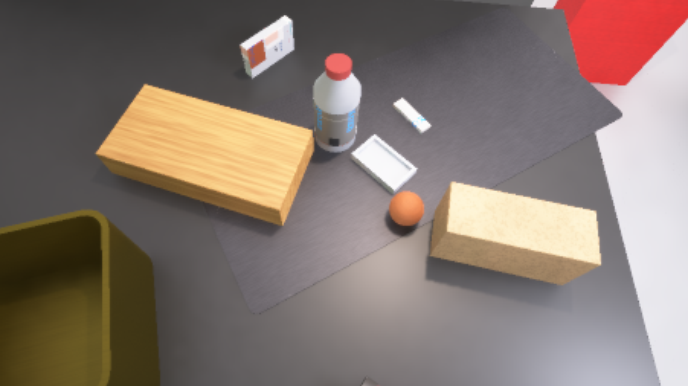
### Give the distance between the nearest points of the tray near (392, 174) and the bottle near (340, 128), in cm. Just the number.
1.4

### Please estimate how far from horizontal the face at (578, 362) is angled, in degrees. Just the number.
0

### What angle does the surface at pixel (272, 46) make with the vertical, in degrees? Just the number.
0

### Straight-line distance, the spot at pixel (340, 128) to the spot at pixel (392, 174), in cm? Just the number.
9.5

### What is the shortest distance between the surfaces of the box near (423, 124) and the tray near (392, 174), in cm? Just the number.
5.6

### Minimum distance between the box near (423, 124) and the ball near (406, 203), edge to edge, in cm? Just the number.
11.2

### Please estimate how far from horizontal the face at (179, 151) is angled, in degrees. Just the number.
0

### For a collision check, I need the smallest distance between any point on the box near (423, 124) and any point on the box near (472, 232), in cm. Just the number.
12.1

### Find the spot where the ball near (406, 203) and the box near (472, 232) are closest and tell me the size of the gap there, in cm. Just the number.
1.7

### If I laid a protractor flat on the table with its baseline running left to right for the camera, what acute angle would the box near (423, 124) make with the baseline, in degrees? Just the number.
53

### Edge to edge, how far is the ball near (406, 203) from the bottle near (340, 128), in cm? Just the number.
10.1

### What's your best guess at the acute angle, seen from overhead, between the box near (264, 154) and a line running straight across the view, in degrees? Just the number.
17

